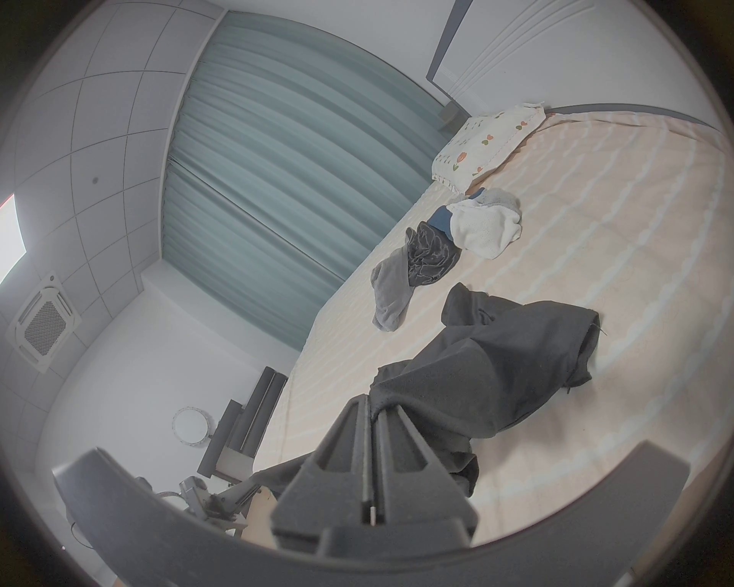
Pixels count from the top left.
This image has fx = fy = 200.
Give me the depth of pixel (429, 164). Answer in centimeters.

127.4 cm

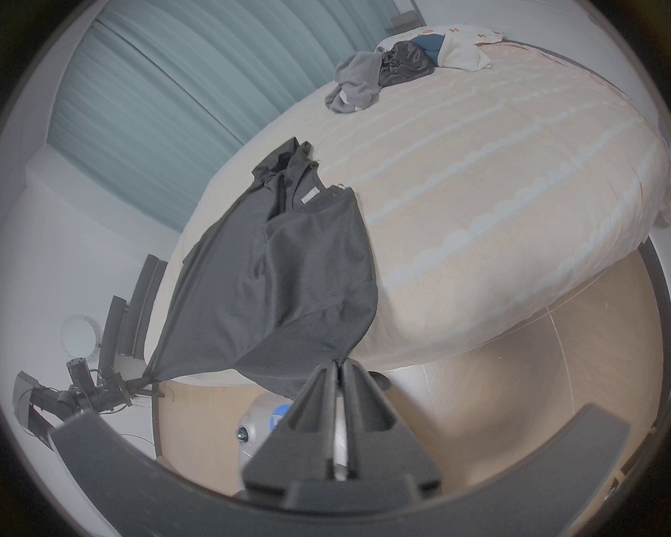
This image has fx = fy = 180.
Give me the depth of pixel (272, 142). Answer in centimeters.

59.5 cm

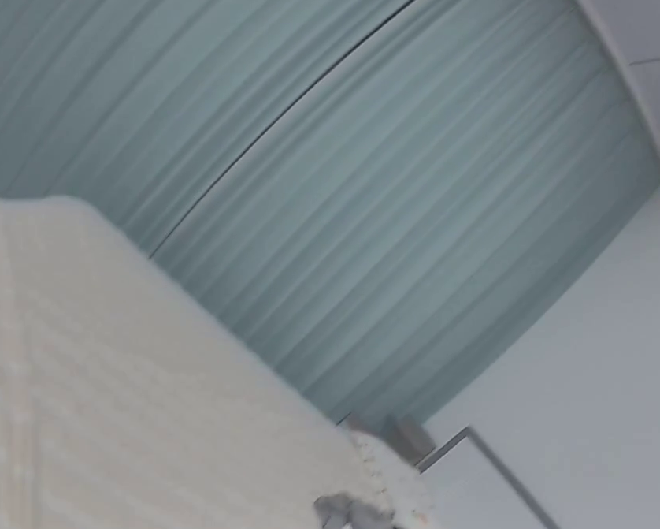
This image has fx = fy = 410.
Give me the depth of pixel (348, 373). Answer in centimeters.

203.8 cm

